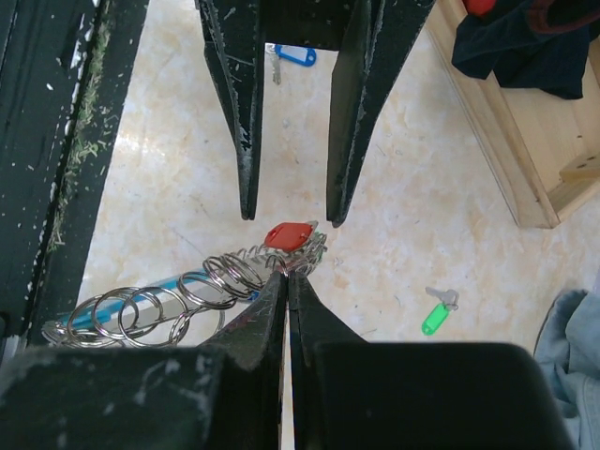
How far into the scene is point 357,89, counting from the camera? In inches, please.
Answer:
4.5 in.
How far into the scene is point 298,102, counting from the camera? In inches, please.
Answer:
16.3 in.
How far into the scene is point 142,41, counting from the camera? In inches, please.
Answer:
14.3 in.
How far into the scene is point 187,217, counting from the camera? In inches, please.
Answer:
15.4 in.
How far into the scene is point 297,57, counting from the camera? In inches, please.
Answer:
16.0 in.
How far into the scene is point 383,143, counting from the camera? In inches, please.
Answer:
17.6 in.
